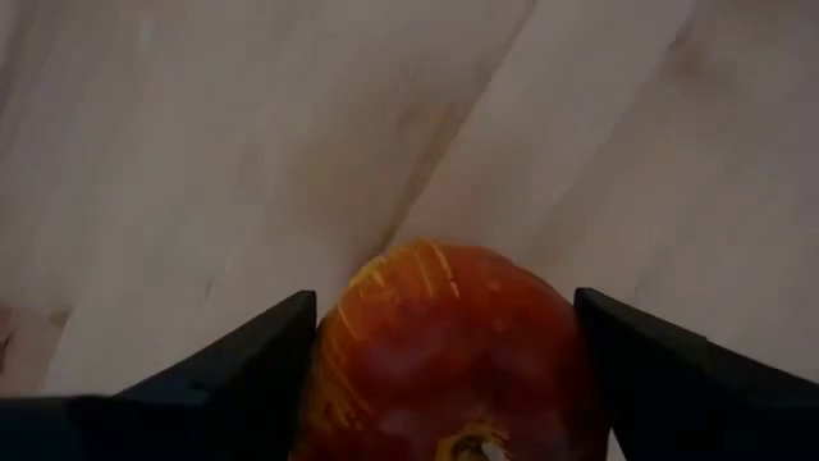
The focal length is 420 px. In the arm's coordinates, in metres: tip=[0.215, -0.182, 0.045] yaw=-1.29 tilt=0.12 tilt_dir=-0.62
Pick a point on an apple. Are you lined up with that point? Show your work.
Apple: at (447, 352)
Where the gripper would land: (450, 306)
Gap right in the picture ≈ -0.007 m
Gap up in the picture ≈ 0.008 m, after correcting for the viewing angle (in raw pixels, the point is below the landing spot)
Picture right, in the arm's axes = (cos(yaw), sin(yaw)) = (cos(-1.29), sin(-1.29)) = (0.277, -0.961)
Picture up, in the arm's axes = (-sin(yaw), cos(yaw)) = (0.961, 0.277)
Move = gap right × picture right + gap up × picture up = -0.007 × (0.277, -0.961) + 0.008 × (0.961, 0.277) = (0.006, 0.009) m
Goal = tip + move = (0.215, -0.182) + (0.006, 0.009) = (0.221, -0.173) m
Distance to move = √(0.006² + 0.009²) = 0.011 m
Lined up (within 0.02 m)? 0.011 < 0.02, so yes
